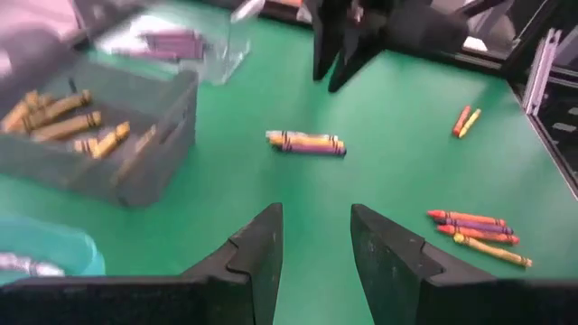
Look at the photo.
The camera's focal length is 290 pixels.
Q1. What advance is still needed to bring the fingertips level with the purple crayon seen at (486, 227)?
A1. About 0.183 metres

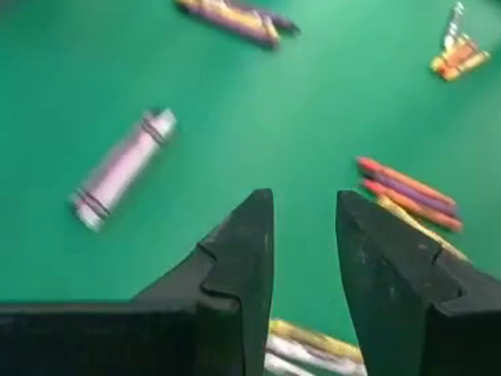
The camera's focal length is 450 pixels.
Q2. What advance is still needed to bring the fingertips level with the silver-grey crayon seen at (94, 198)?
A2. About 0.133 metres

